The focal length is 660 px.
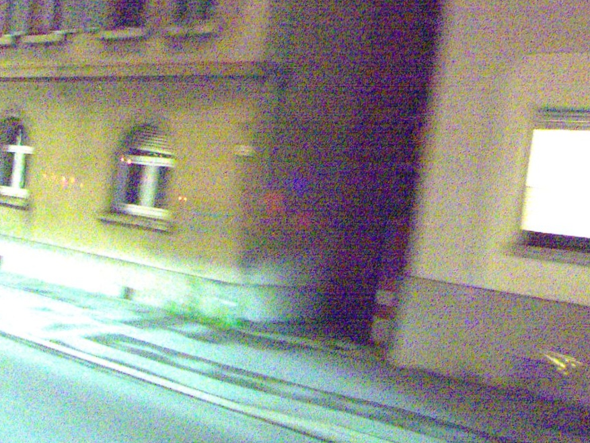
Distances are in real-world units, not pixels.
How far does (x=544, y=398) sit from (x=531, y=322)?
0.82m

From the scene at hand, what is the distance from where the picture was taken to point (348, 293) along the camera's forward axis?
12.6 meters

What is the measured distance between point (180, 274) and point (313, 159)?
2.90 meters

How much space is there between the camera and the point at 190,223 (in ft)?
35.7

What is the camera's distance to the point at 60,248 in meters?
12.9

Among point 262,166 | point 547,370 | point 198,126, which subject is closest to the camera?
point 547,370

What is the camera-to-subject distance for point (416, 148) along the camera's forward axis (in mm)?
14887

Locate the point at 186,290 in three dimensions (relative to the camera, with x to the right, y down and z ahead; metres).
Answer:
(-1.69, 1.06, 10.68)

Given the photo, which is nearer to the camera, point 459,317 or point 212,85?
point 459,317

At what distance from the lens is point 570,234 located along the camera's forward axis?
751 centimetres

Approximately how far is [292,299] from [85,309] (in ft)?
10.7

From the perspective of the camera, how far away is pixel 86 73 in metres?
12.6

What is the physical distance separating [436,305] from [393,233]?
21.7ft

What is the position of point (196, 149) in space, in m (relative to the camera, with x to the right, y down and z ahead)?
(-1.55, -1.11, 10.91)

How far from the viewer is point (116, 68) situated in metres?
12.3

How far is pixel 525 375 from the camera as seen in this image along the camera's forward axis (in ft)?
24.0

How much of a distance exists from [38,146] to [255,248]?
5616 millimetres

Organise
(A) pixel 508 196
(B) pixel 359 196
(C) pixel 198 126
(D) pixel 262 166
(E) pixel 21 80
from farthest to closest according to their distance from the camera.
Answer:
(E) pixel 21 80 → (B) pixel 359 196 → (C) pixel 198 126 → (D) pixel 262 166 → (A) pixel 508 196

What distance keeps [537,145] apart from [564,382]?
271 centimetres

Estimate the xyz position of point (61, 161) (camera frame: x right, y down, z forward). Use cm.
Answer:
(-435, -107, 1307)

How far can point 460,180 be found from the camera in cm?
803

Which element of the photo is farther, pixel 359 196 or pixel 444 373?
pixel 359 196
